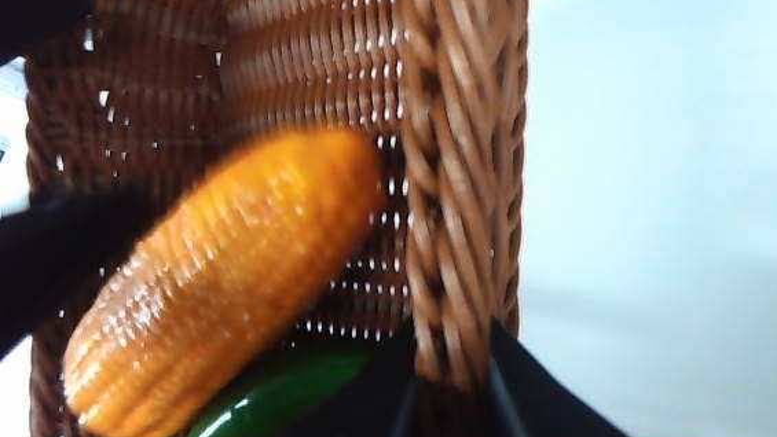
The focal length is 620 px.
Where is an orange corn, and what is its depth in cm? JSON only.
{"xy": [249, 248], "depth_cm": 16.3}
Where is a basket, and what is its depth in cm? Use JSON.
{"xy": [267, 2], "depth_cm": 23.1}
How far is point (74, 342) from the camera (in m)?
0.178
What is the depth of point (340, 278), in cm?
20.5
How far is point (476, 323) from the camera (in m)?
0.106
